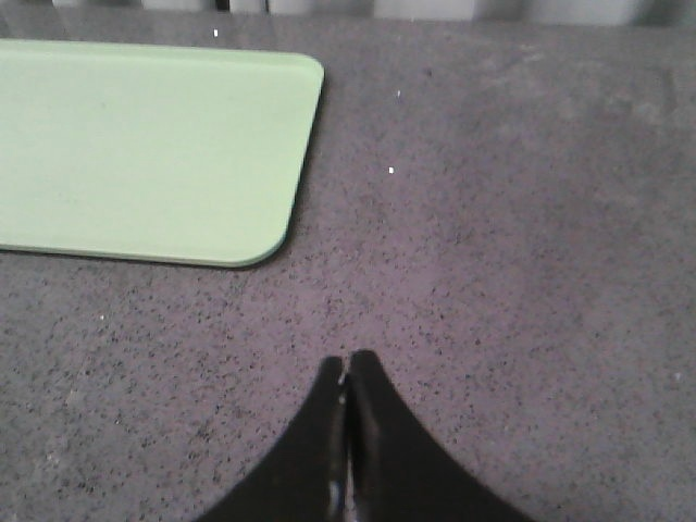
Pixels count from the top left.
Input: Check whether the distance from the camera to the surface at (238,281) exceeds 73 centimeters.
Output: Nope.
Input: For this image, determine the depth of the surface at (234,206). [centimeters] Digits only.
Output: 40.2
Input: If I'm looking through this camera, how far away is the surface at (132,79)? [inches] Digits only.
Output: 20.0
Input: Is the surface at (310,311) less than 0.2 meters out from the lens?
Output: Nope.
